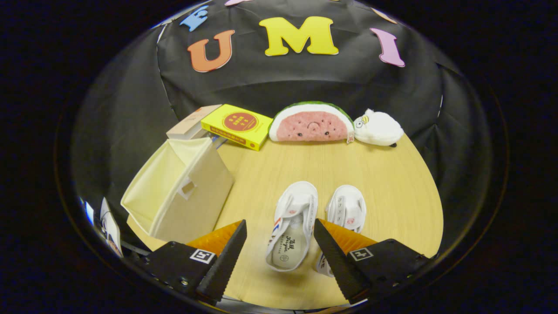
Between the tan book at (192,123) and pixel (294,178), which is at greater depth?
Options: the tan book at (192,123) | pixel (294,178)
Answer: the tan book at (192,123)
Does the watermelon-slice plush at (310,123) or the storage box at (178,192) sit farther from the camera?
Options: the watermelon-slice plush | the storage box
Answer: the watermelon-slice plush
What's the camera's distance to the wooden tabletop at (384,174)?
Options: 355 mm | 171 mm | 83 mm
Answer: 355 mm
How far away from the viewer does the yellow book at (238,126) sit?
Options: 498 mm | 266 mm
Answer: 498 mm
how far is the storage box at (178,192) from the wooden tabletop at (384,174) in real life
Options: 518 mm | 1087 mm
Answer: 518 mm
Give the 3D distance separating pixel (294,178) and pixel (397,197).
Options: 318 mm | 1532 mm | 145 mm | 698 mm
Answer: 318 mm
